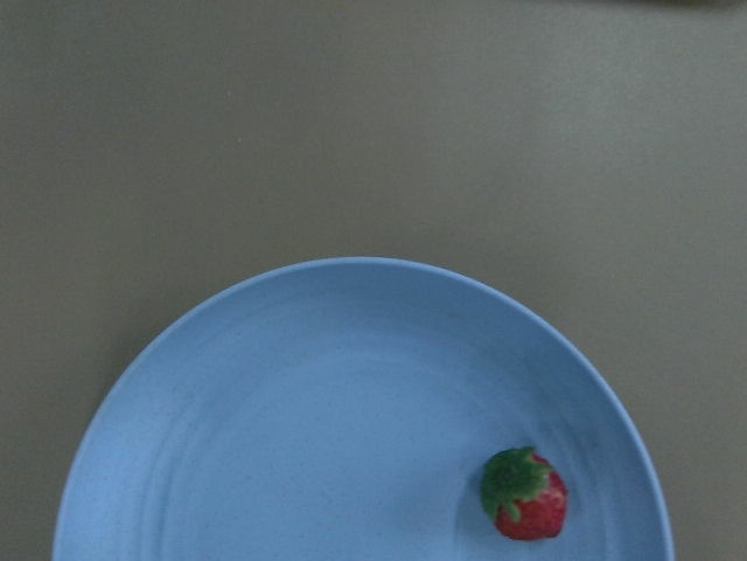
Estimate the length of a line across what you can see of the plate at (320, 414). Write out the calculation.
Real span ≈ 19.6 cm
Edges: (99, 409), (622, 409)
Apparent span = 622 − 99 = 523 px
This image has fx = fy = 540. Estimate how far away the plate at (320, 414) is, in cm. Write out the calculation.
Depth = focal length × real span / apparent span = 540 × 19.6 / 523 = 20.2 cm
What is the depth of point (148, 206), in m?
0.242
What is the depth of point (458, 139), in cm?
24.0
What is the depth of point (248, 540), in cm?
21.9
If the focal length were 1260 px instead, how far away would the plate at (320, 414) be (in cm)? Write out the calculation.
Depth = focal length × real span / apparent span = 1260 × 19.6 / 523 = 47.2 cm
